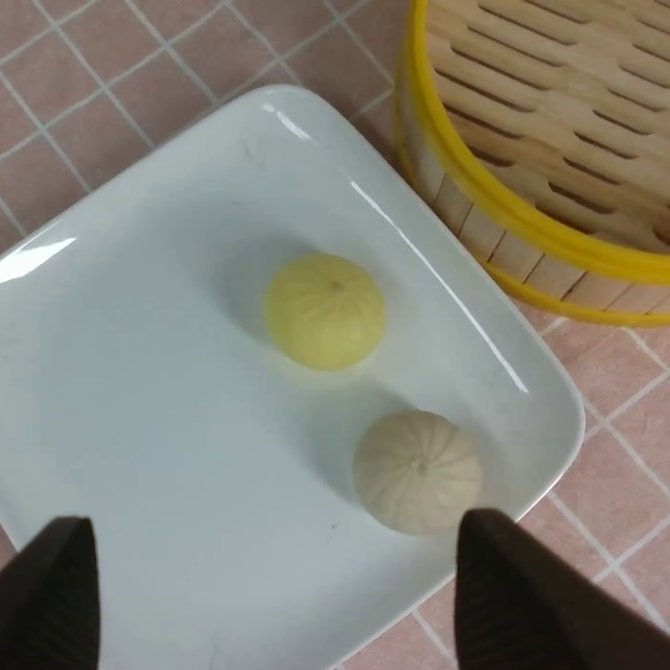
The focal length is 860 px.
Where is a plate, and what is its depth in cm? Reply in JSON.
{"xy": [134, 417], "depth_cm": 41.1}
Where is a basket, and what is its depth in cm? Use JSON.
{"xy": [613, 119], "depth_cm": 41.3}
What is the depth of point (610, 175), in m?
0.404
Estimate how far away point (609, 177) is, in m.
0.404
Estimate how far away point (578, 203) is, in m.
0.401
